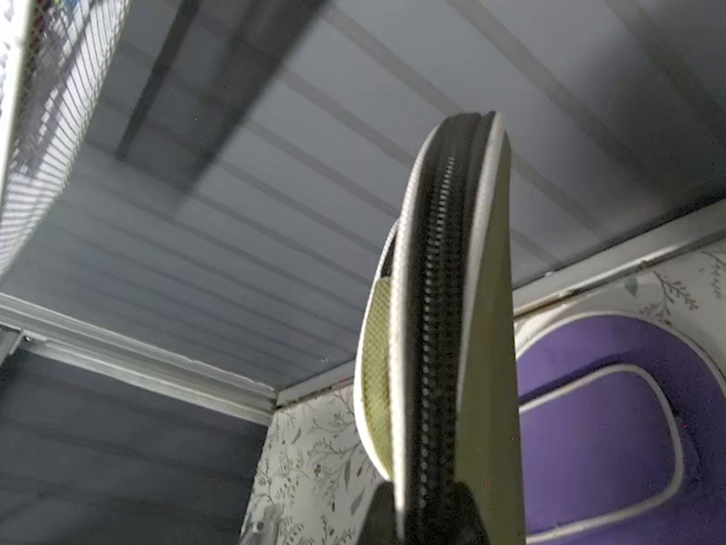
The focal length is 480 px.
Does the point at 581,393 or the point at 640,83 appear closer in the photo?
the point at 640,83

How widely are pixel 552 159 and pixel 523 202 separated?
48 mm

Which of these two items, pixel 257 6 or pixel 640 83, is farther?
pixel 257 6

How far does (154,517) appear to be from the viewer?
75.1 centimetres

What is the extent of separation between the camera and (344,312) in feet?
1.937

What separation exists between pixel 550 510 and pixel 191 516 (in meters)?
0.618

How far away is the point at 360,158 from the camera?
0.364m

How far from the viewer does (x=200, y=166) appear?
1.368ft

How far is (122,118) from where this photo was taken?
38.9 cm

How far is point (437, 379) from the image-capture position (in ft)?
0.300

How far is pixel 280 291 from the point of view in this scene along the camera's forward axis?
1.878 ft

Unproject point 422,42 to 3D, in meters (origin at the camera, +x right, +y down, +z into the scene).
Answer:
(0.035, -0.125, 0.271)

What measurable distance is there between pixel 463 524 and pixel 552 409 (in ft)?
0.903

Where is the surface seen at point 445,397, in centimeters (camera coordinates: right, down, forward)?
(1.6, 2.1, 9.1)

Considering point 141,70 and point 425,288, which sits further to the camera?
point 141,70

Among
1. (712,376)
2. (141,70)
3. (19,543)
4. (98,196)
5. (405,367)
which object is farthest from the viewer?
(19,543)

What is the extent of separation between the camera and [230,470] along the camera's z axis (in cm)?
81.2

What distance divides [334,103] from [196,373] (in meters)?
0.598

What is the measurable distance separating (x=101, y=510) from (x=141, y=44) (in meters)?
0.623

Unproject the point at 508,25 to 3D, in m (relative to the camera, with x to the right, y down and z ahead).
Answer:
(0.080, -0.126, 0.248)

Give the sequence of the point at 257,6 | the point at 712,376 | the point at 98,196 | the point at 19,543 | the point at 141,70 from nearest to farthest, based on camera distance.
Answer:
the point at 712,376 → the point at 257,6 → the point at 141,70 → the point at 98,196 → the point at 19,543

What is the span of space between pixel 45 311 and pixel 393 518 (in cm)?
79.7

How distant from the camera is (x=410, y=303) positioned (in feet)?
0.316
